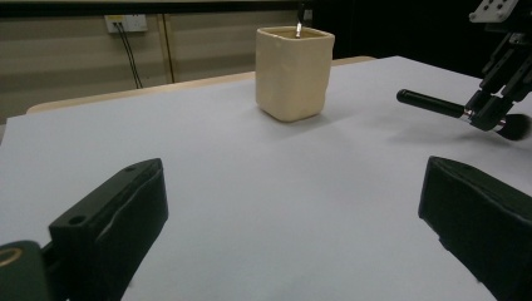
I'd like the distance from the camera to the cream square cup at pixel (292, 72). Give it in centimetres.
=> 32.3 centimetres
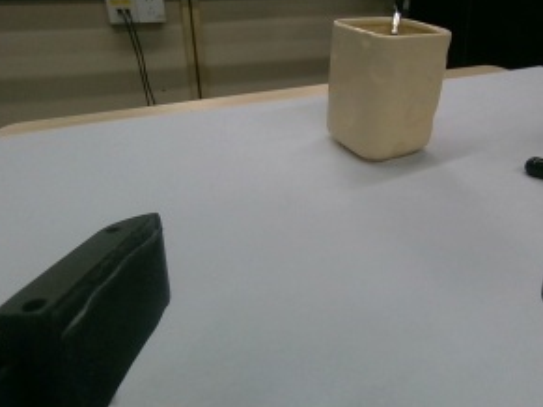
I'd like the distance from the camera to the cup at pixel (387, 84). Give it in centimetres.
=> 31.9 centimetres
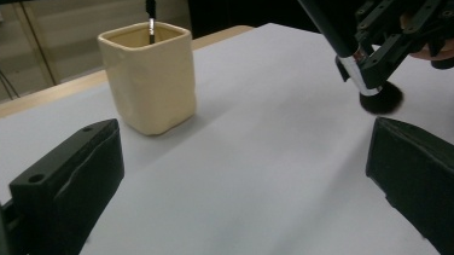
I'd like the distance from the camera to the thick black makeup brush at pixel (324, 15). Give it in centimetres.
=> 16.9 centimetres
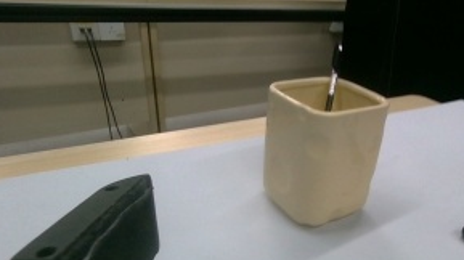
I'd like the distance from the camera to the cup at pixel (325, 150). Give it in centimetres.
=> 25.8 centimetres
